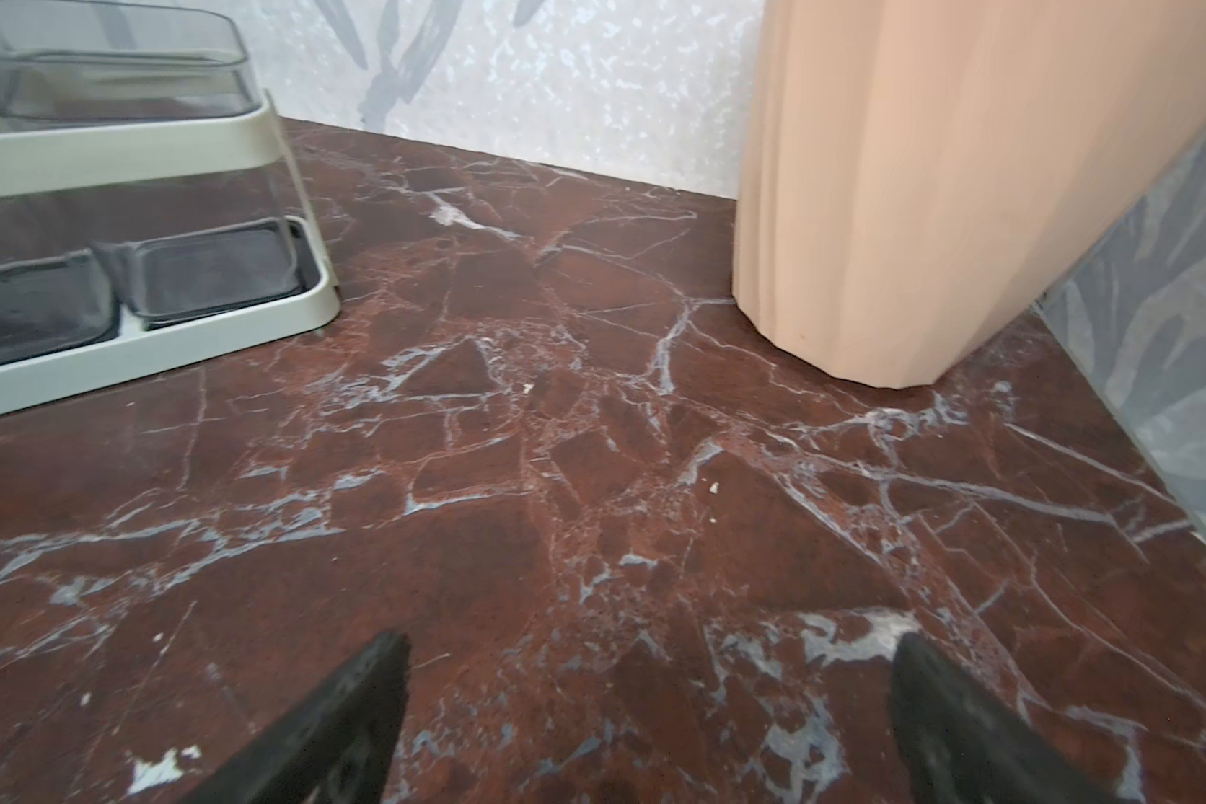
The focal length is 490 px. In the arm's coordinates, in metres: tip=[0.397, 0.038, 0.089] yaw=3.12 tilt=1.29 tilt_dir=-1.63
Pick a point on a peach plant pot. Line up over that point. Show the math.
Peach plant pot: at (943, 164)
Where the gripper would land: (613, 757)
Error right in the image ≈ 0.106 m
Error up in the image ≈ 0.148 m
Image right, in the arm's axes = (cos(yaw), sin(yaw)) = (cos(3.12), sin(3.12)) = (-1.000, 0.022)
Image up, in the arm's axes = (-sin(yaw), cos(yaw)) = (-0.022, -1.000)
Move = error right × image right + error up × image up = 0.106 × (-1.000, 0.022) + 0.148 × (-0.022, -1.000) = (-0.109, -0.146) m
New position = tip + move = (0.397, 0.038) + (-0.109, -0.146) = (0.288, -0.108) m
Length of the move = √((-0.109)² + (-0.146)²) = 0.182 m
Lined up to begin with (within 0.02 m)? 0.182 ≥ 0.02, so no
